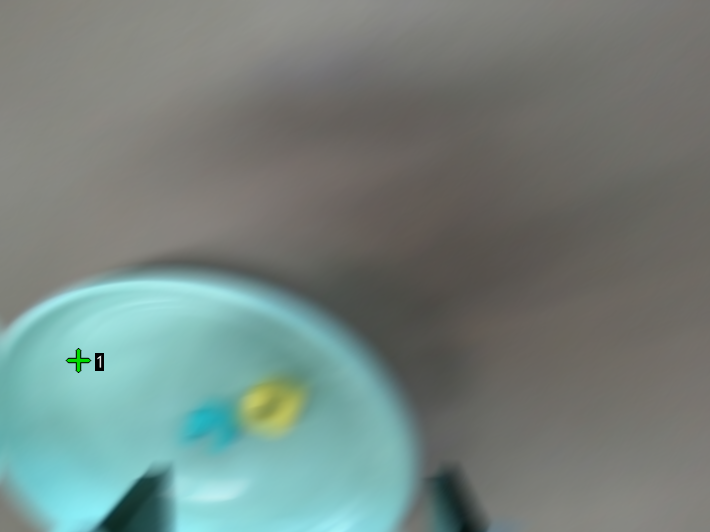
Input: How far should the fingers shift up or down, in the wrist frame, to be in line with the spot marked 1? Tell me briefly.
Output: Go 3.1 cm up.
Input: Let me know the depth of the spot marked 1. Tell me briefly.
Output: It's roughly 22.1 cm from the lens.
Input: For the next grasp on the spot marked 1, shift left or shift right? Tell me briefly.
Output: Should be left.
